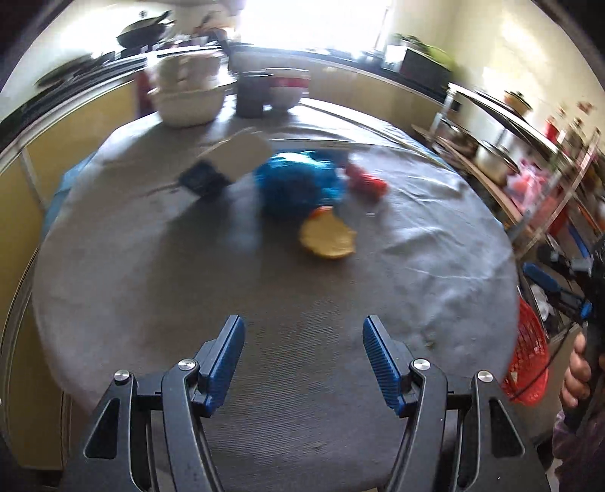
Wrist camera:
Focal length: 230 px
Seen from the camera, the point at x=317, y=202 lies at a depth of 23 cm.
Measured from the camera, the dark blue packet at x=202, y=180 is 21 cm away.
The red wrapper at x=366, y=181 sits 30 cm from the camera.
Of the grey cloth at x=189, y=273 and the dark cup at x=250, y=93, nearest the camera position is the grey cloth.
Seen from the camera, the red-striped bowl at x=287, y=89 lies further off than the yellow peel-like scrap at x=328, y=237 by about 20 cm.
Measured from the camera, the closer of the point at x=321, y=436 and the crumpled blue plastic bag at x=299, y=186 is the point at x=321, y=436.
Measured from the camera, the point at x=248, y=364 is 15 cm away.
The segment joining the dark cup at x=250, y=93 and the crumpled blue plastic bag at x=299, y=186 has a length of 36 cm.
